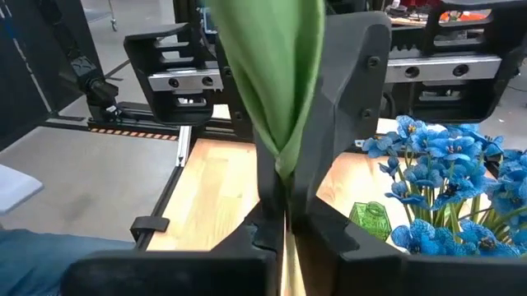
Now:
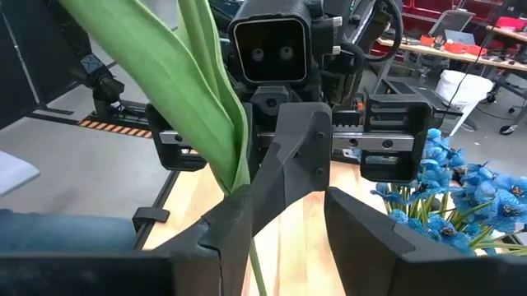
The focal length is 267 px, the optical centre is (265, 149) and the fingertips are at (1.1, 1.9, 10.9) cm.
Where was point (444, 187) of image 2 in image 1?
[480, 187]
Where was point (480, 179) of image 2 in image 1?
[525, 172]
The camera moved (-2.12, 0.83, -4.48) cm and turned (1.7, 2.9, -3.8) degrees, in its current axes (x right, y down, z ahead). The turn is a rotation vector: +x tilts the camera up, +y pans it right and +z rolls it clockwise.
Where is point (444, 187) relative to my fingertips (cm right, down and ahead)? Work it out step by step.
Match in image 1: (480, 187)
Lens distortion: small
Corrected for the turn = (480, 187) rotated by (-1.7, -2.9, 3.8) degrees = (457, 207)
Shift in y = 207 − 187 = 20 px
Pixels from centre = 207 − 149 = 58 px
Depth = (focal length × move down − pixels from centre × move ahead) / shift = (267 × 0.83 − 58 × (-4.48)) / 20 = (221.61 − (-259.84)) / 20 = 481.45 / 20 = 24.1 cm
Right of the camera ≈ 16.4 cm
Down from the camera ≈ 3.4 cm
Offset = (right, down, depth) − fingertips = (16.4, 3.4, 24.1) − (1.1, 1.9, 10.9) = (15.3, 1.5, 13.2) cm
Would closing now pinch that exact spot? no
